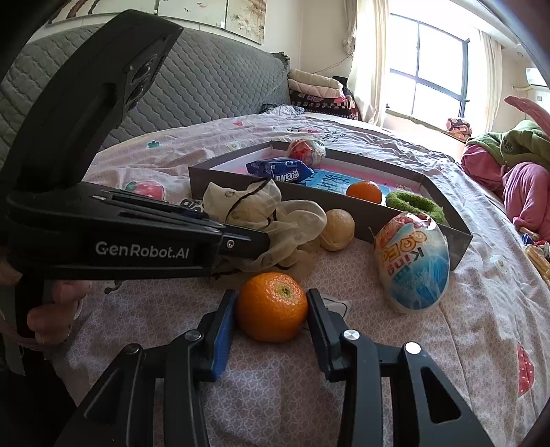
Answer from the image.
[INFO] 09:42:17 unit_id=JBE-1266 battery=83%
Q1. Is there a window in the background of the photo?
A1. Yes, there is a window in the background.

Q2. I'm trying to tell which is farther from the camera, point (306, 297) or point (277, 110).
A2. point (277, 110)

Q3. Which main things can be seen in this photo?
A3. gripper, orange fruits, tray, egg-shaped packet, walnut, bed, window

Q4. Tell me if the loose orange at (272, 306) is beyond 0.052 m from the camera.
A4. Yes.

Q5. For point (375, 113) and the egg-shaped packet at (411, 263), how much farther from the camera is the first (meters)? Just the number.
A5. 1.916

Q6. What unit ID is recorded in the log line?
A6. JBE-1266

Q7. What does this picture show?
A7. A black gripper reaches around a small orange fruit on a patterned bedsheet, with a tray of assorted items behind it.

